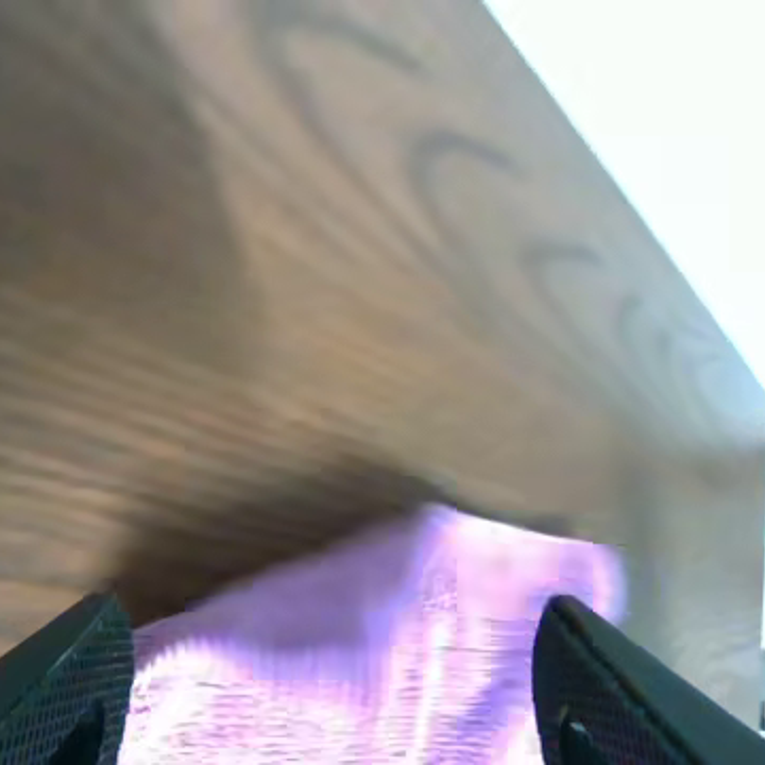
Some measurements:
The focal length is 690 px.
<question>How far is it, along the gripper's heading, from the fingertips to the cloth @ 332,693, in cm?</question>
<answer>8.7 centimeters</answer>
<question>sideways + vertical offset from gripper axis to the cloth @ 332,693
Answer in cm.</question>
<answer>0.2 centimeters to the right, then 11.8 centimeters down</answer>
